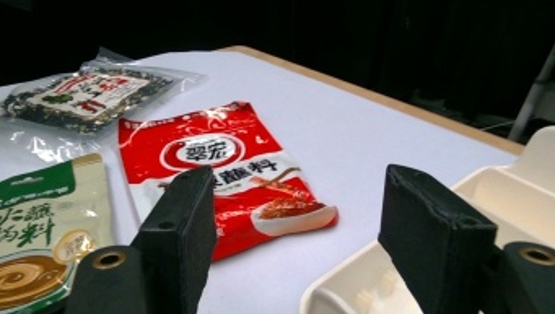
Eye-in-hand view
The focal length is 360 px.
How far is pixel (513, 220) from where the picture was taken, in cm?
Maybe 25.3 cm.
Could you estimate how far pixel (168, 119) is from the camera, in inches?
15.8 in.
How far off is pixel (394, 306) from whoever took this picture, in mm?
224 mm.
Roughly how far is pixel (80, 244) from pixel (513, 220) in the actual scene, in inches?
approx 12.2 in
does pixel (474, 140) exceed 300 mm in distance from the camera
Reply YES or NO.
YES.
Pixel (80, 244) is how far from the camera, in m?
Estimated at 0.247 m.
